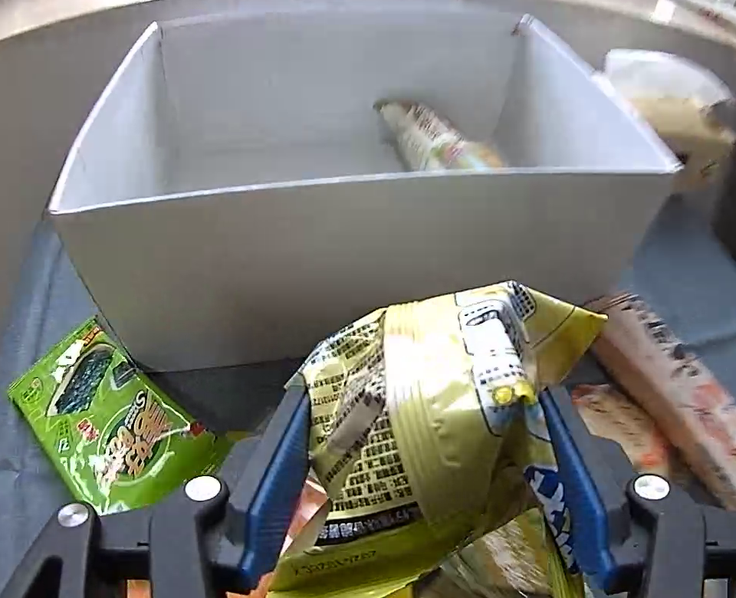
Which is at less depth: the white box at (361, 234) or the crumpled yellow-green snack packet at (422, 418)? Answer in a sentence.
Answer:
Weighing the white box at (361, 234) against the crumpled yellow-green snack packet at (422, 418) for camera distance, the nearer is the crumpled yellow-green snack packet.
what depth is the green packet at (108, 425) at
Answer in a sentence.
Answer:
The distance between the lens and the green packet at (108, 425) is 0.200 metres.
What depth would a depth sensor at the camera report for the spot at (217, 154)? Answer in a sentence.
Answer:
Measured from the camera, the spot at (217, 154) is 0.358 metres away.
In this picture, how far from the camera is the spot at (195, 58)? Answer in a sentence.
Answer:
The spot at (195, 58) lies at roughly 0.296 metres from the camera.
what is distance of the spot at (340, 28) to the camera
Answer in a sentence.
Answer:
The spot at (340, 28) sits 0.299 metres from the camera.
